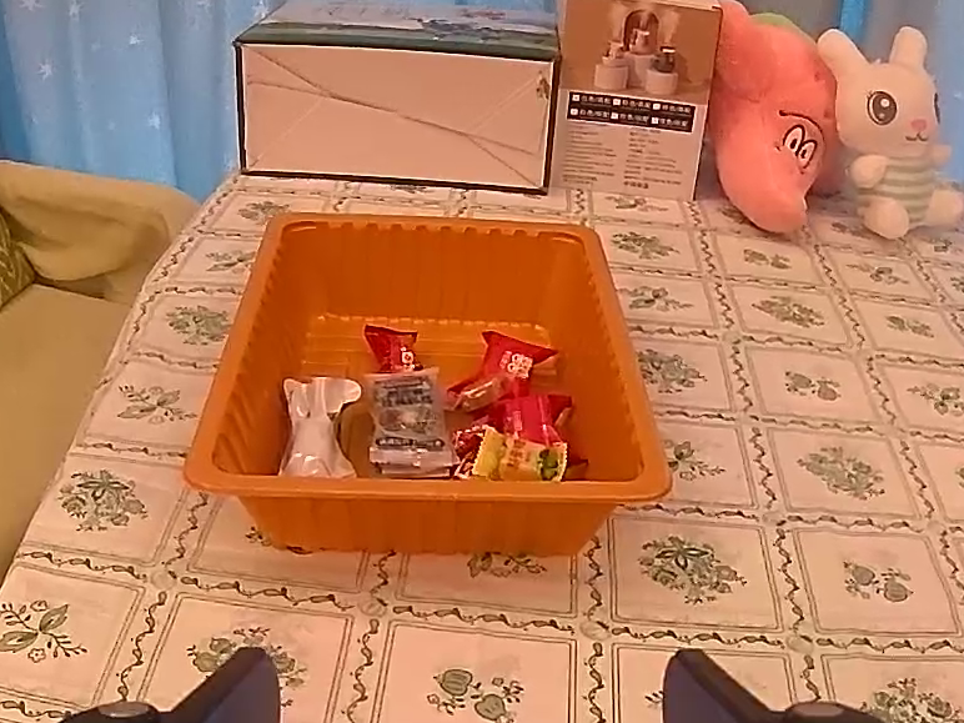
Toward the orange plastic tray near (x=325, y=272), the white rabbit plush near (x=887, y=104) must move in the image in this vertical direction: down.
In order to be centred horizontally, the small carton near (x=637, y=41) would have to be shifted to the left.
Since the white box near (x=346, y=86) won't move, the pink plush near (x=769, y=86) must go to the left in the image to meet it.
To bring the orange plastic tray near (x=325, y=272) to the horizontal middle of the image, push it to the right.
To place the small carton near (x=637, y=41) at the white rabbit plush near (x=887, y=104), the robot would have to move it horizontally to the right in the image.
